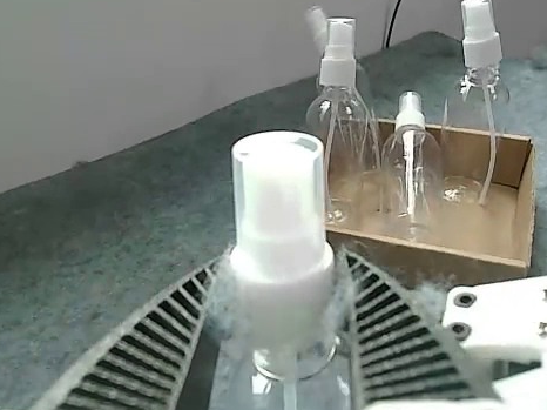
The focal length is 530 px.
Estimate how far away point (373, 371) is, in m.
0.091
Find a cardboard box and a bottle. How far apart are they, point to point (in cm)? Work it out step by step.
Cardboard box: pixel (483, 243), depth ≈ 38.1 cm
Bottle: pixel (412, 160), depth ≈ 41.1 cm
Difference in the image plane ≈ 7.4 cm
Depth difference = 41.1 - 38.1 = 3.0 cm
Distance = √(difference in the image plane² + depth difference²) = √(7.4² + 3.0²) = 8.0 cm
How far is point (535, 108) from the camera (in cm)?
56.0
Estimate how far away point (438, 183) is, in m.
0.424
